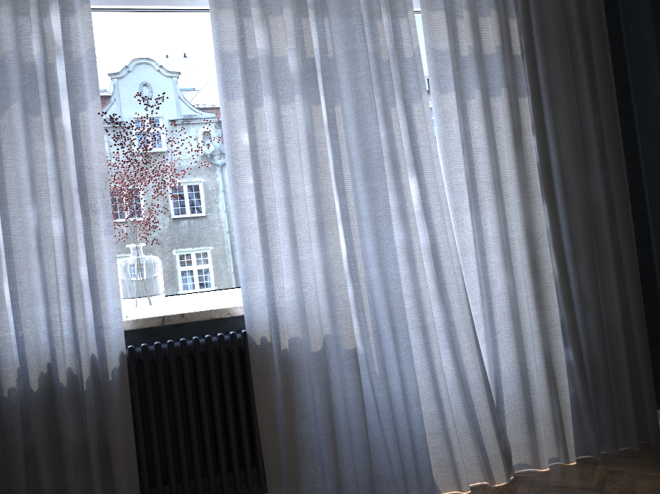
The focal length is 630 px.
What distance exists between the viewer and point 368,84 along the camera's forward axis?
254cm

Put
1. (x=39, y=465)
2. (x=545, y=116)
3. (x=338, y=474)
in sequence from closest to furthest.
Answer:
(x=39, y=465) → (x=338, y=474) → (x=545, y=116)

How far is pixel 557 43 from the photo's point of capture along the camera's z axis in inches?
111

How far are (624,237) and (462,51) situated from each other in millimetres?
1102

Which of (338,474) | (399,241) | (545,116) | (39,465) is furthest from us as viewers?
(545,116)

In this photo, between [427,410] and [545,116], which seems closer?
[427,410]

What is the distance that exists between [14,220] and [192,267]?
2.51 feet

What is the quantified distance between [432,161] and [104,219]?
4.25 ft

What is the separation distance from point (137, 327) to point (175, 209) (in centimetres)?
58

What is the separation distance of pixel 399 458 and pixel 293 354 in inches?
22.4

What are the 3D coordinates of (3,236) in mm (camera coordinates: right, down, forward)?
(-1096, -33, 2139)

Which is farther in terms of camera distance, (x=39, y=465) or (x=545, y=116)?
(x=545, y=116)

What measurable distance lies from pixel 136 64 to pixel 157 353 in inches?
49.7

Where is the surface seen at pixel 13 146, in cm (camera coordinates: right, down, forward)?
(-109, -35, 220)

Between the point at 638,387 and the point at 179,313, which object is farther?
the point at 638,387

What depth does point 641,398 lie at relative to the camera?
111 inches

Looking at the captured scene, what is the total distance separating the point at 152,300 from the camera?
244cm

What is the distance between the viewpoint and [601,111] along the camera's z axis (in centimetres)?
287

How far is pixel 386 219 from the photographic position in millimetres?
2504

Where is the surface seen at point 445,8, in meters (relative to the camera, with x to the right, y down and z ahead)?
(0.49, -1.01, 2.72)

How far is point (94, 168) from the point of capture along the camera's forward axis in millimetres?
2259

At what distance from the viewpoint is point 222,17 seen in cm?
245

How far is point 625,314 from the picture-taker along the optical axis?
113 inches
